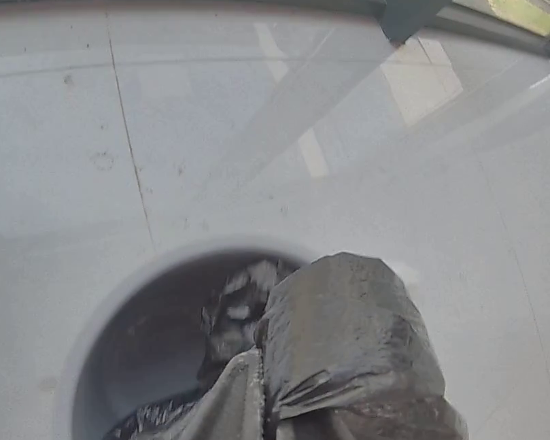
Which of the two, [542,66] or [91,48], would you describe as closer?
[91,48]

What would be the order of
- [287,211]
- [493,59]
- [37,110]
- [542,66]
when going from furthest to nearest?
1. [542,66]
2. [493,59]
3. [287,211]
4. [37,110]

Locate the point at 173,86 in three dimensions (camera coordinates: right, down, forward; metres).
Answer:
(-0.153, -0.200, 0.497)

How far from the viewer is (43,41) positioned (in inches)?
16.36

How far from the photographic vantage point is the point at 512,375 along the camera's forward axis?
686 mm

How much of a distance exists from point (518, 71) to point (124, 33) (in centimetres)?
147.0

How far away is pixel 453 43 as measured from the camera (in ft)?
3.203

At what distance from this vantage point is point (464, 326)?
25.55 inches

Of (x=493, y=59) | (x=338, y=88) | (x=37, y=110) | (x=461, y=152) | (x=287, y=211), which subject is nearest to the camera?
(x=37, y=110)

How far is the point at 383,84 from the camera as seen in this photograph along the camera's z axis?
73.0 cm

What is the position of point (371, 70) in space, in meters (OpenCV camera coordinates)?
(0.217, -0.326, 0.726)

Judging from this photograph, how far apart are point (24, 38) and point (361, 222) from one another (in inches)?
23.94

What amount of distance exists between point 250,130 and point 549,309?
931 millimetres

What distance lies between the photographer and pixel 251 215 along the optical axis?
0.505 m

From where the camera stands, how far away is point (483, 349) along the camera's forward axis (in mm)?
659

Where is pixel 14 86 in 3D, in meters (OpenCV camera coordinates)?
(-0.354, -0.174, 0.385)

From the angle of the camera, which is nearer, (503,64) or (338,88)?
(338,88)

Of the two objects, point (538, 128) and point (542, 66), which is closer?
point (538, 128)

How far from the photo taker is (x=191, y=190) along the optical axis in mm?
472

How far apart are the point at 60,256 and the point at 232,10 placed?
1.704 feet

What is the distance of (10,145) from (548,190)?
4.596 feet

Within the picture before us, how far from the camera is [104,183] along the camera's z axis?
42.0 centimetres

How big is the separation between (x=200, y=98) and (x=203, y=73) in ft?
0.163
